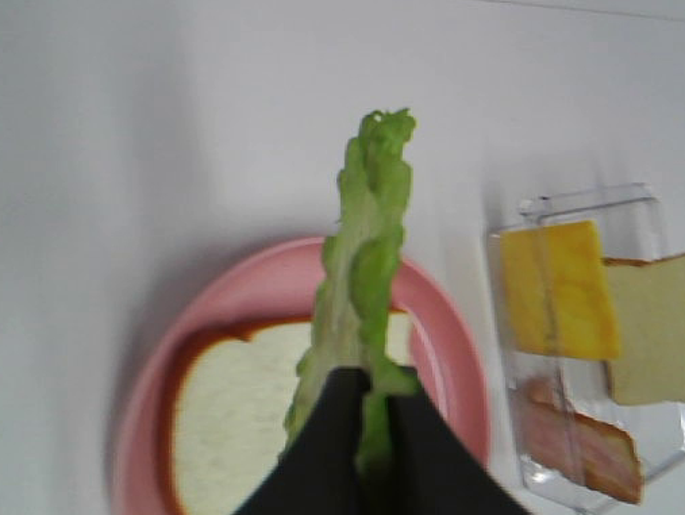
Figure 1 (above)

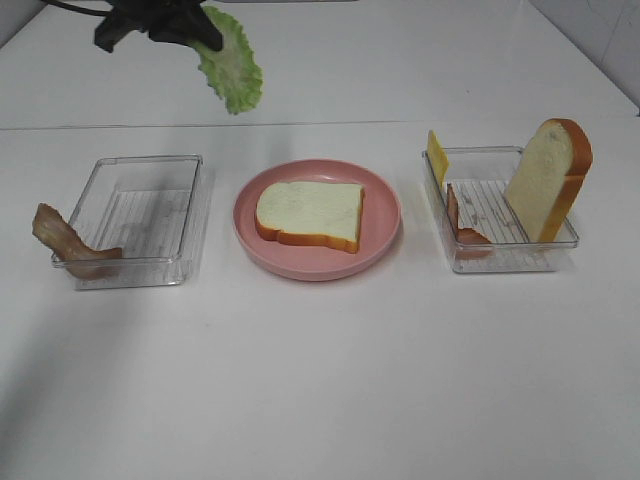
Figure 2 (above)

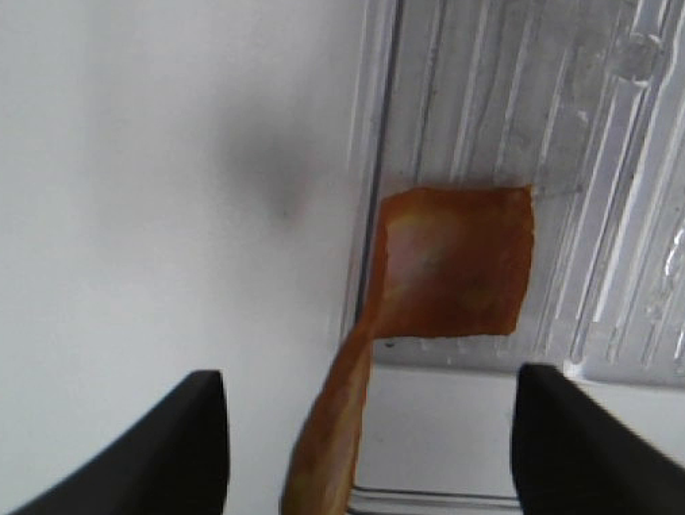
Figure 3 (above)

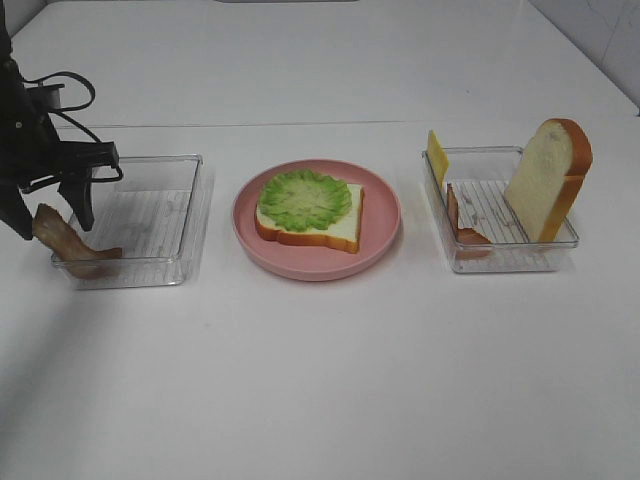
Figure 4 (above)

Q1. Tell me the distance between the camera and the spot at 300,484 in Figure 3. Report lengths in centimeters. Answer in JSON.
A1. {"result_cm": 9.8}

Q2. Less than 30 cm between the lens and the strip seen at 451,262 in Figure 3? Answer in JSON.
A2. {"result": true}

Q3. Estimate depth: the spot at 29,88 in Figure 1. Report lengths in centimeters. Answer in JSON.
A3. {"result_cm": 29.7}

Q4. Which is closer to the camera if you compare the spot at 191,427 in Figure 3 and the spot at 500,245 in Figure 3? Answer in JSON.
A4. {"result": "spot at 191,427 in Figure 3"}

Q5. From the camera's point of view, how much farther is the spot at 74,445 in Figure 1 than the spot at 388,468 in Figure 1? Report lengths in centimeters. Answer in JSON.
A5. {"result_cm": 20.2}

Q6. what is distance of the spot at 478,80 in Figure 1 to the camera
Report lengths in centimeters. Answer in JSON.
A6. {"result_cm": 45.1}

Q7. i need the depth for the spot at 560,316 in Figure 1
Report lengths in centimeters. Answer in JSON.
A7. {"result_cm": 39.4}

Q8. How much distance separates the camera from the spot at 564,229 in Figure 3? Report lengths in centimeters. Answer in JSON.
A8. {"result_cm": 17.9}

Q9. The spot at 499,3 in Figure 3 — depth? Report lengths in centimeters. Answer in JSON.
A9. {"result_cm": 15.6}

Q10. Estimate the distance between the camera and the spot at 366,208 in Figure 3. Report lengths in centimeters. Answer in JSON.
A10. {"result_cm": 17.6}

